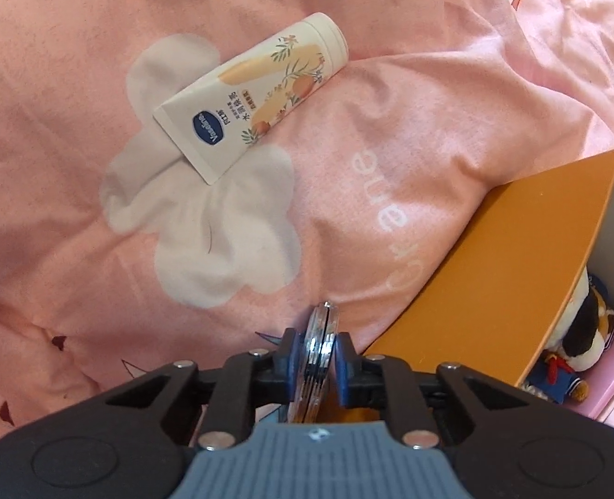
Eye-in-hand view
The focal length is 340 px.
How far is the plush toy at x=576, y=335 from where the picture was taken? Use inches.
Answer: 6.3 inches.
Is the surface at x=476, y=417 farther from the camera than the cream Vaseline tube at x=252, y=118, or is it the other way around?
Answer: The cream Vaseline tube at x=252, y=118.
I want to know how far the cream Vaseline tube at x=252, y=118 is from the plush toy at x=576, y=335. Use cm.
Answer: 23.1 centimetres.
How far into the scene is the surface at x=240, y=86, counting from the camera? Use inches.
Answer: 6.6 inches.
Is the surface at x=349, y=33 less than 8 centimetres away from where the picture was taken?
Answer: No.
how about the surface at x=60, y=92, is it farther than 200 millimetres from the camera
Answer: No.
